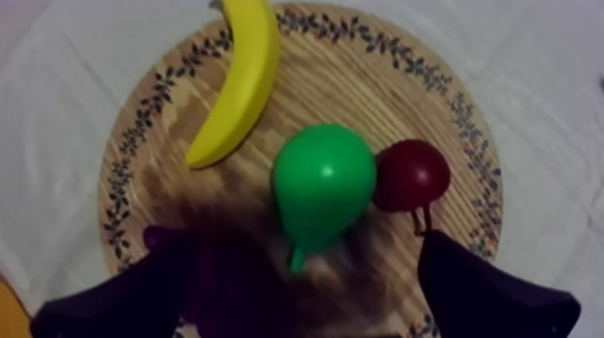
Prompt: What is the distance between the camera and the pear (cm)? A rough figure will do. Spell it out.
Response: Twenty centimetres.

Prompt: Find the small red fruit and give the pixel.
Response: column 413, row 175

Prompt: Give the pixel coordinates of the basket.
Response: Not in frame.

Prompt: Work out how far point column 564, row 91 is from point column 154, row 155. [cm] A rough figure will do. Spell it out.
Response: Thirty-nine centimetres.

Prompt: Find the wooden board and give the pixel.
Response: column 386, row 91

